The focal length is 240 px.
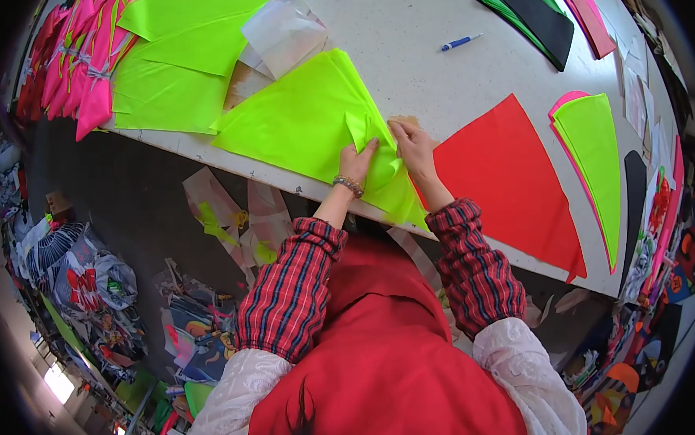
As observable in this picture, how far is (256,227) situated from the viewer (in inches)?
52.41

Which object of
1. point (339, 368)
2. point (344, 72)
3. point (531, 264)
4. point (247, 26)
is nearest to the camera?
point (339, 368)

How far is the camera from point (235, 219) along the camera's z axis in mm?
1313

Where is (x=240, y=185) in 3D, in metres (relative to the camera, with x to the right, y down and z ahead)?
(-0.599, -0.174, 1.258)

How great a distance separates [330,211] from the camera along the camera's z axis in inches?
15.56

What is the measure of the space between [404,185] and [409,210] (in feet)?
0.19

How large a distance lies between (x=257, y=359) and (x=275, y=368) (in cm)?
2.0

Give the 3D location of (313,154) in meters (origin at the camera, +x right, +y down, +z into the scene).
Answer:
(-0.069, -0.129, 0.482)

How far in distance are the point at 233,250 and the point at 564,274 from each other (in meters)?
1.67

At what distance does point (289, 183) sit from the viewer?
50.4 centimetres

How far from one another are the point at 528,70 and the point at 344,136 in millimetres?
518

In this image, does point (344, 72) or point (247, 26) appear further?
point (344, 72)

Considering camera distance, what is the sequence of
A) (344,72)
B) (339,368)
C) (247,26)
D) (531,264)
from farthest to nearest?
(531,264)
(344,72)
(247,26)
(339,368)

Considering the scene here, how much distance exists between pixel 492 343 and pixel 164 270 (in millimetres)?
2020

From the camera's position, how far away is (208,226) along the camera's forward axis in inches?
51.83

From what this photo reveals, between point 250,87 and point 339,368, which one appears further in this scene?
point 250,87

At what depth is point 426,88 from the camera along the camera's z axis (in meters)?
0.44

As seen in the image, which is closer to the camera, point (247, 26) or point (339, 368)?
point (339, 368)

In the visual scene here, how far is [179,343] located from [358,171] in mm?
2178

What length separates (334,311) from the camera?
1.358 feet

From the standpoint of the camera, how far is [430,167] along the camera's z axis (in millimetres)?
389

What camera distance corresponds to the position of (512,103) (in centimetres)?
43.8

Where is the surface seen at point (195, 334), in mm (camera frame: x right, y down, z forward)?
(-1154, 906, 1434)
